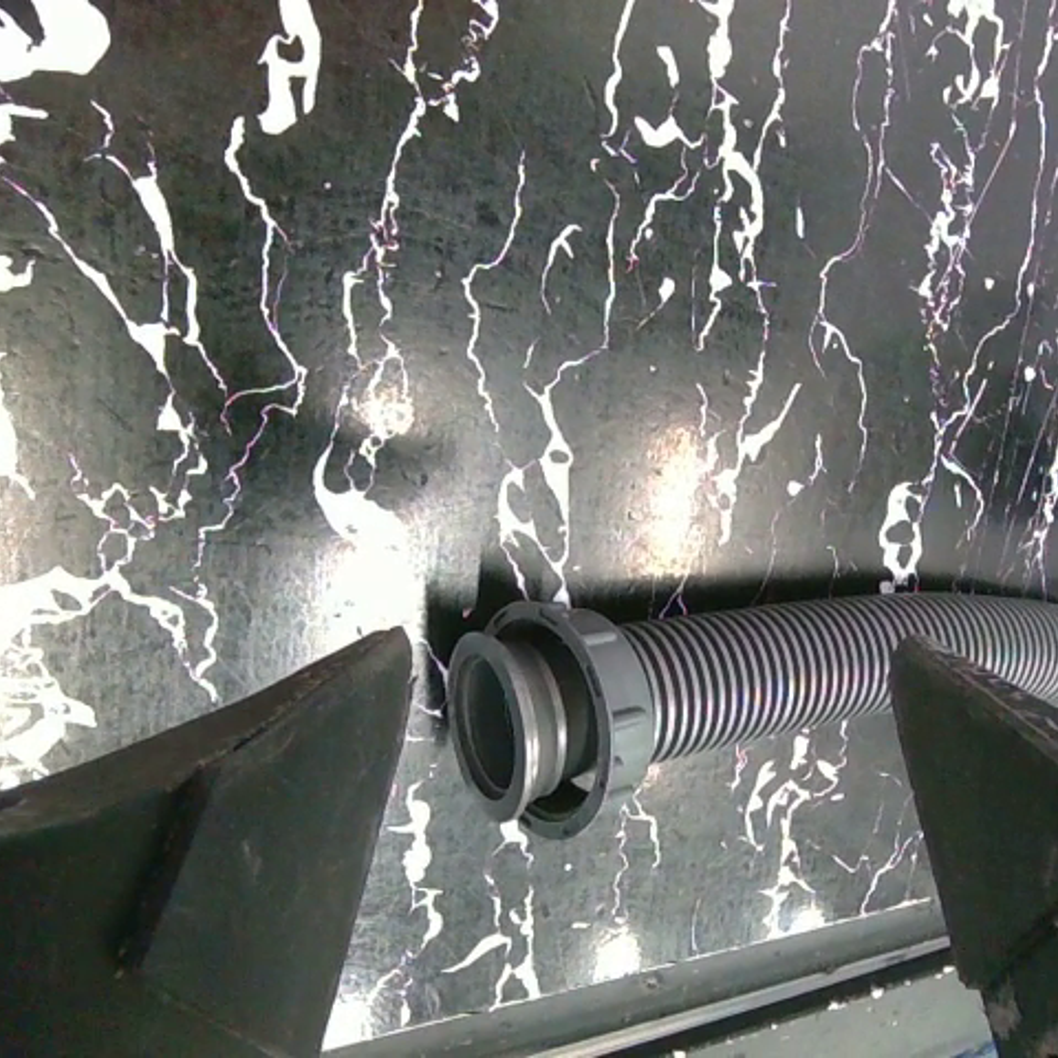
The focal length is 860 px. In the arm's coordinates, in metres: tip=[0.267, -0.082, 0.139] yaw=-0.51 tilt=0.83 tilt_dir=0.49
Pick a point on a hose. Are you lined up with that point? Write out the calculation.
Hose: pixel (565, 699)
Where the gripper would land if it went straight down: (435, 525)
Offset right in the picture ~ 0.018 m
Offset up in the picture ~ -0.041 m
Picture right, in the arm's axes = (cos(yaw), sin(yaw)) = (cos(-0.51), sin(-0.51)) = (0.873, -0.488)
Picture up, in the arm's axes = (-sin(yaw), cos(yaw)) = (0.488, 0.873)
Move = offset right * picture right + offset up * picture up = 0.018 * (0.873, -0.488) + (-0.041) * (0.488, 0.873) = (-0.004, -0.045) m
Goal = tip + move = (0.267, -0.082) + (-0.004, -0.045) = (0.263, -0.127) m
Length of the move = sqrt((-0.004)**2 + (-0.045)**2) = 0.045 m
Lined up (within 0.02 m)? 0.045 >= 0.02, so no
